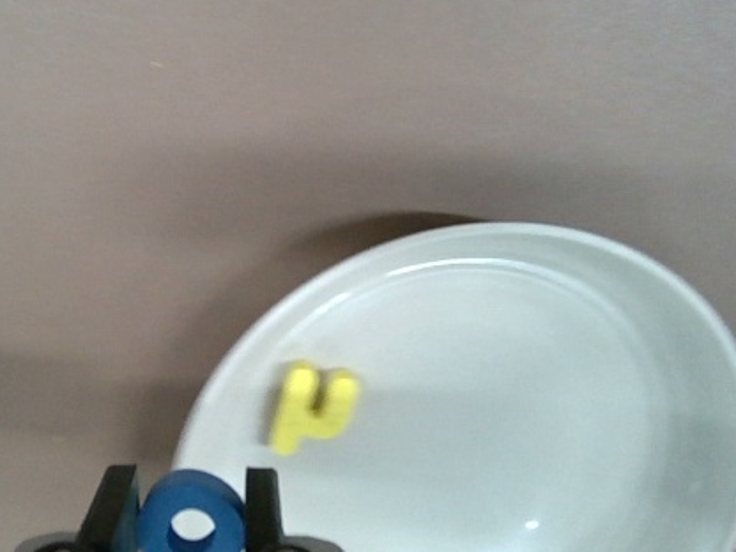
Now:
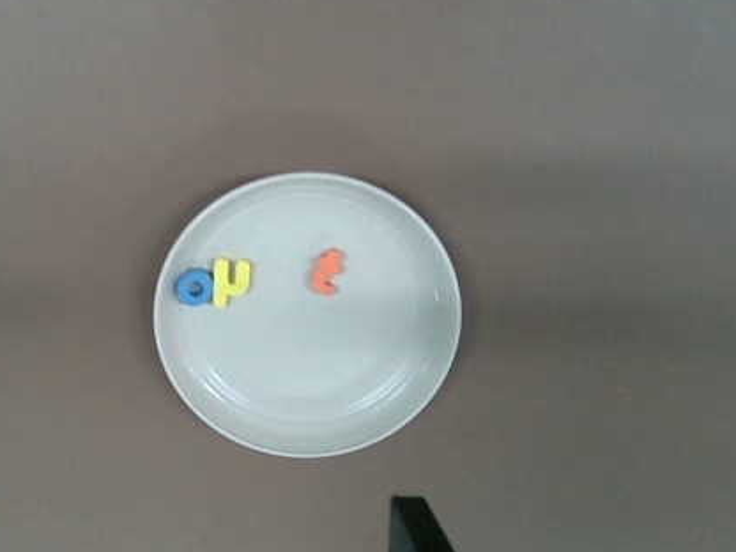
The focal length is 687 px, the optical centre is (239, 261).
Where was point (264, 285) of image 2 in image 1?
[373, 422]
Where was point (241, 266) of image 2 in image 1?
[338, 384]
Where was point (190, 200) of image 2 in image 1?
[250, 251]
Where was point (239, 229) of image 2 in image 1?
[346, 314]
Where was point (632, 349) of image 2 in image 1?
out of view
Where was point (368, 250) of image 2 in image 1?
[575, 366]
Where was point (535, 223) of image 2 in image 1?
out of view
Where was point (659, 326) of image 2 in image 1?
out of view
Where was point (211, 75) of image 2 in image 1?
[327, 0]
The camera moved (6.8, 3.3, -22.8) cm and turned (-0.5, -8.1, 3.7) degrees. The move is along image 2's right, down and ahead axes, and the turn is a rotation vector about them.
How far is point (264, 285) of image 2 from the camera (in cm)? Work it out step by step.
Match in image 1: (373, 422)
Lens distortion: small
Without the rotation = (373, 422) rotated by (0.5, 8.1, -3.7) degrees = (487, 409)
Disparity in x = 487 − 264 = 223 px
Pixels from centre = 487 − 239 = 248 px
Depth = (focal length × move right − pixels from centre × move ahead) / disparity = (687 × 6.8 − 248 × (-22.8)) / 223 = (4671.6 − (-5654.4)) / 223 = 10326 / 223 = 46.3 cm
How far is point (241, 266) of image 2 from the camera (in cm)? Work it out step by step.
Match in image 1: (338, 384)
Lens distortion: small
Without the rotation = (338, 384) rotated by (0.5, 8.1, -3.7) degrees = (448, 372)
Disparity in x = 448 − 241 = 207 px
Pixels from centre = 448 − 239 = 209 px
Depth = (focal length × move right − pixels from centre × move ahead) / disparity = (687 × 6.8 − 209 × (-22.8)) / 207 = (4671.6 − (-4765.2)) / 207 = 9436.8 / 207 = 45.6 cm
